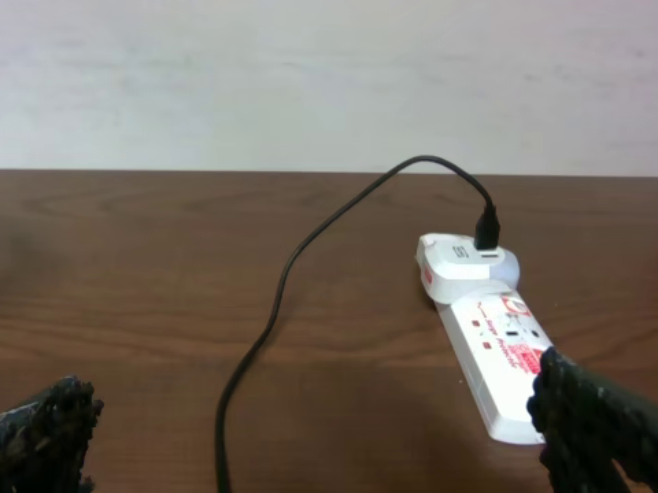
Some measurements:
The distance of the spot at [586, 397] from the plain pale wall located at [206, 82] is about 56 centimetres.
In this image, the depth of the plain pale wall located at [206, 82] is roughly 55 centimetres.
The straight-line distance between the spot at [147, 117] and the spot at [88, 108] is 8 centimetres.
